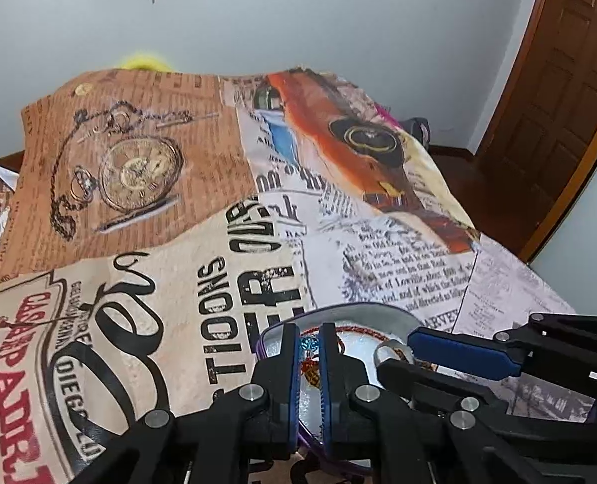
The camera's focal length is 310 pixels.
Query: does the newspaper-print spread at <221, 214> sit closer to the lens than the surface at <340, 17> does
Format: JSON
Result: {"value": true}
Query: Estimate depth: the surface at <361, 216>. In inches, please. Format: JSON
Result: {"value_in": 14.3}
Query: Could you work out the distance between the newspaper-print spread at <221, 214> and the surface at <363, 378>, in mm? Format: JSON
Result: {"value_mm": 272}
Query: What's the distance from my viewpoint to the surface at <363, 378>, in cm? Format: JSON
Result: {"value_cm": 8.6}
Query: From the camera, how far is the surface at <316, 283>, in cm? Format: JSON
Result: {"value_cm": 21.8}
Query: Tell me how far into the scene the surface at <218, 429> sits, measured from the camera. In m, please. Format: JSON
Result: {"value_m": 0.062}
